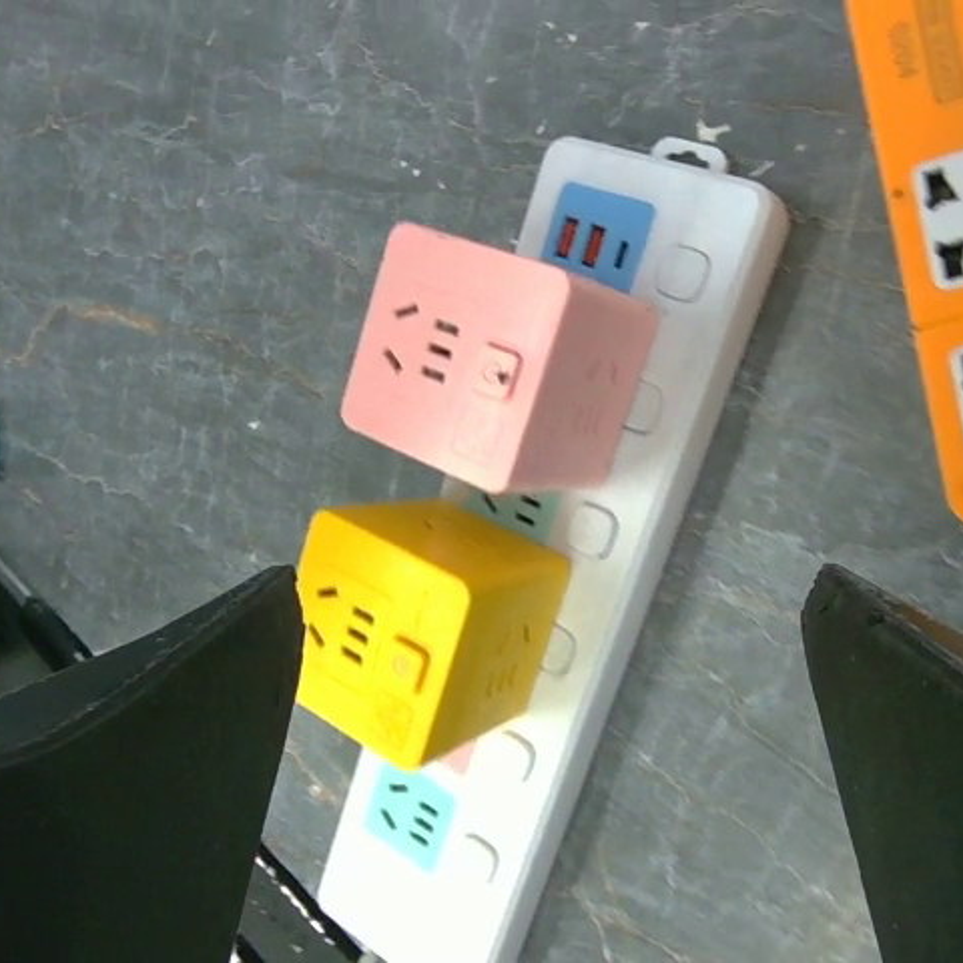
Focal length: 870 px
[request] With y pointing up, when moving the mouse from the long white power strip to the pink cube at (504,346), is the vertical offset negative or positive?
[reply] positive
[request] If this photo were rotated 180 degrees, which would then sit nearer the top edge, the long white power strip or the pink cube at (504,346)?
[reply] the long white power strip
